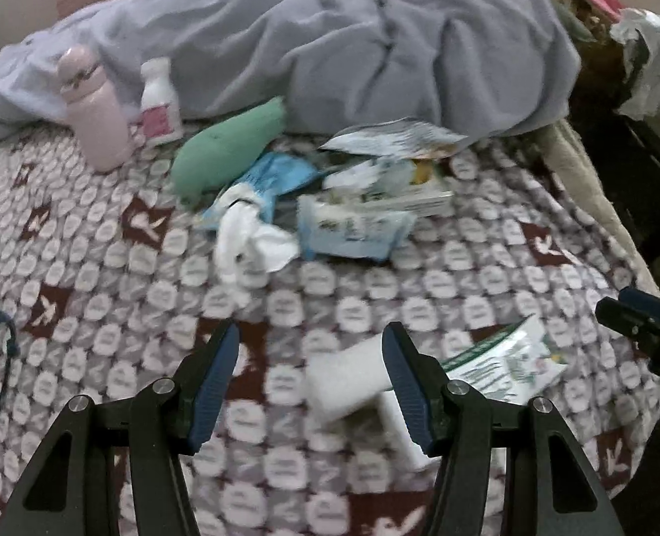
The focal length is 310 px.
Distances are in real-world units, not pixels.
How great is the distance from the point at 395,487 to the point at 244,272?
0.596 ft

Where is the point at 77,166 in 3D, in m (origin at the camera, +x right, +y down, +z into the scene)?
(-0.341, -0.135, 0.292)

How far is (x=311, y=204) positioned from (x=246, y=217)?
0.049 metres

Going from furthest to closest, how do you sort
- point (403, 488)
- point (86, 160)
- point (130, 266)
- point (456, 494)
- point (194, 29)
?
1. point (86, 160)
2. point (194, 29)
3. point (130, 266)
4. point (403, 488)
5. point (456, 494)

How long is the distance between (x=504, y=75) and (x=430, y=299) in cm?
24.4

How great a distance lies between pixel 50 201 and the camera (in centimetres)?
25.4

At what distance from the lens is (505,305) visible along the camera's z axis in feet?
0.695

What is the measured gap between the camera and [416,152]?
0.227 meters

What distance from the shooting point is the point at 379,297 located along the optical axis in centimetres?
22.3

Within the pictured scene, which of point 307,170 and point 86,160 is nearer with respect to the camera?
point 307,170

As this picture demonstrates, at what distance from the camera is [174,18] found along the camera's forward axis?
23.4 centimetres

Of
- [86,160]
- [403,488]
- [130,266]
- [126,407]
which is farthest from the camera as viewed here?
[86,160]

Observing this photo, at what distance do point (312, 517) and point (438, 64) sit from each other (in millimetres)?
385

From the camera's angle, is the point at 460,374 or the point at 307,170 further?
the point at 307,170

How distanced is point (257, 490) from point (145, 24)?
1.598 feet

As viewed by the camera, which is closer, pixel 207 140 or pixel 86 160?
pixel 207 140

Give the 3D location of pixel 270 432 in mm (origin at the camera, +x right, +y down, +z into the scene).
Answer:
(-34, 99, 163)

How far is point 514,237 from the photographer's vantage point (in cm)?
25.5

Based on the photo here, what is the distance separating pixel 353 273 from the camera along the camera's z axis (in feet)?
0.763

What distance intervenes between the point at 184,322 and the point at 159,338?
0.022 meters

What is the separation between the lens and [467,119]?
0.865 ft

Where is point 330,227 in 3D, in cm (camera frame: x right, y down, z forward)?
(0.0, -2.8, 21.3)

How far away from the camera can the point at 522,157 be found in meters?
0.307
